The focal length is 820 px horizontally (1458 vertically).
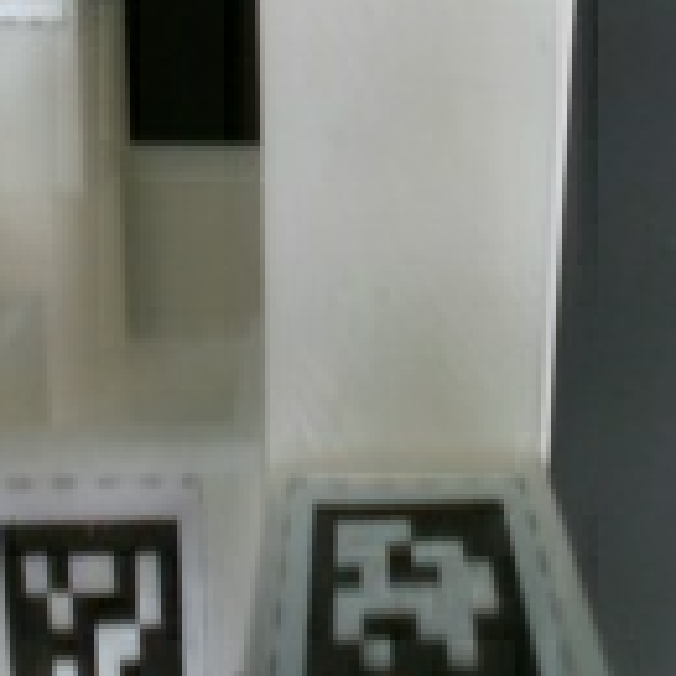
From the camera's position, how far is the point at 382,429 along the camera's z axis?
8.9 centimetres

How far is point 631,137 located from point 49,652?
0.143 metres

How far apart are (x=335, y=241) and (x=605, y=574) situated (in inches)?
5.59

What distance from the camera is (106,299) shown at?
17.0 cm

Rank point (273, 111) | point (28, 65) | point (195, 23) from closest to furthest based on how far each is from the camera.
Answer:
point (273, 111), point (28, 65), point (195, 23)

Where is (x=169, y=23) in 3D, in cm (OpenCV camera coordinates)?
(-3.7, -3.9, 18.1)

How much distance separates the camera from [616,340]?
0.194 m

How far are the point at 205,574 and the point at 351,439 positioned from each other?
19 millimetres

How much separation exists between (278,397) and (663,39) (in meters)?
0.129

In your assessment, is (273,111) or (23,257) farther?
(23,257)

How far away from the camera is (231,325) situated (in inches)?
7.40

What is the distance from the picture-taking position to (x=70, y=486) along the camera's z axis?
9.1 cm

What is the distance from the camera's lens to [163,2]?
181mm

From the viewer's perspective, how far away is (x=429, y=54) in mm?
82

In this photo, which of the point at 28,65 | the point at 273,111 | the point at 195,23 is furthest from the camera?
the point at 195,23

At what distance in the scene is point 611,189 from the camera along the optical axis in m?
0.188

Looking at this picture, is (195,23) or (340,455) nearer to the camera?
(340,455)

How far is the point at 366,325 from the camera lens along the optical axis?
0.087 meters

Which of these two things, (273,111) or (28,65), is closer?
(273,111)

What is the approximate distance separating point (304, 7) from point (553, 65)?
0.025 m

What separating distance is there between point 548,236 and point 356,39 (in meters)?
0.023

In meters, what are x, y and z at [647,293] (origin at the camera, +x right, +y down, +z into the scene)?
(0.073, -0.006, 0.192)

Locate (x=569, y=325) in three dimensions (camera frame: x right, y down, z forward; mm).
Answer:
(55, -2, 193)
